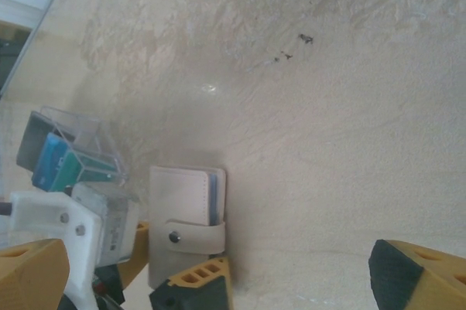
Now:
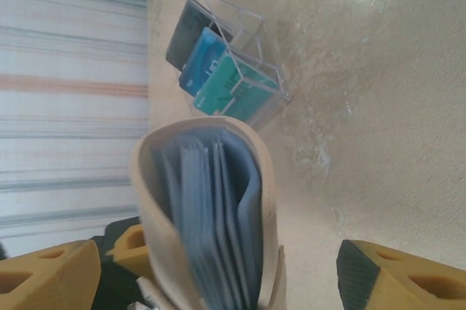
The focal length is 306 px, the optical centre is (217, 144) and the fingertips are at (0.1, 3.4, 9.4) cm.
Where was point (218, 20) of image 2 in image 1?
[60, 126]
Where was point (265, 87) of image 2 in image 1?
[105, 171]
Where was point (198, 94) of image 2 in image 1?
[51, 188]
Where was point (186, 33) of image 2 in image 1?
[34, 139]
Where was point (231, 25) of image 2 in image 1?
[72, 128]
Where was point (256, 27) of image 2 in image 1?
[95, 128]
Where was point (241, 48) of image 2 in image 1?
[86, 145]
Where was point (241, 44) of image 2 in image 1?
[84, 142]
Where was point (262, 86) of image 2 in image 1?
[102, 171]
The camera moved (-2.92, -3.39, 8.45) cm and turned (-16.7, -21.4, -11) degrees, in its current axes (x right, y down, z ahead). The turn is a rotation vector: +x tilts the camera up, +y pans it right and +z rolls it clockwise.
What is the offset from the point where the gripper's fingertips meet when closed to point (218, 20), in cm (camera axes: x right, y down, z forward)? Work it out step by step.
Same point in image 1: (60, 126)
Lens distortion: small, but there's too little parallax to triangulate reliably
Depth by eye ≈ 28.3 cm
Right of the camera = (x - centre x) · depth / focal length = (218 - 217) · 28.3 / 306 = 0.1 cm
Down from the camera = (y - centre y) · depth / focal length = (20 - 144) · 28.3 / 306 = -11.5 cm
Offset = (right, down, depth) - fingertips = (0.1, -11.5, 28.3) - (0.1, 3.4, 9.4) = (0.0, -14.9, 18.9) cm
Between the fingers? no
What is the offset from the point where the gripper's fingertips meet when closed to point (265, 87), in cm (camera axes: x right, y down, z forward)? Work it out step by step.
Same point in image 1: (105, 171)
Lens distortion: small
With the camera's turn undone = (105, 171) rotated by (16.7, 21.4, 11) degrees = (228, 71)
Disparity in x = 228 - 265 = -37 px
Pixels from centre = 228 - 217 = 11 px
Depth = (focal length · move right - pixels from centre · move ahead) / disparity = (306 · (-2.92) - 11 · 8.45) / (-37) = (-893.52 - 92.95) / (-37) = -986.47 / (-37) = 26.7 cm
Right of the camera = (x - centre x) · depth / focal length = (265 - 217) · 26.7 / 306 = 4.2 cm
Down from the camera = (y - centre y) · depth / focal length = (87 - 144) · 26.7 / 306 = -5.0 cm
Offset = (right, down, depth) - fingertips = (4.2, -5.0, 26.7) - (0.1, 3.4, 9.4) = (4.1, -8.4, 17.3) cm
Between the fingers? no
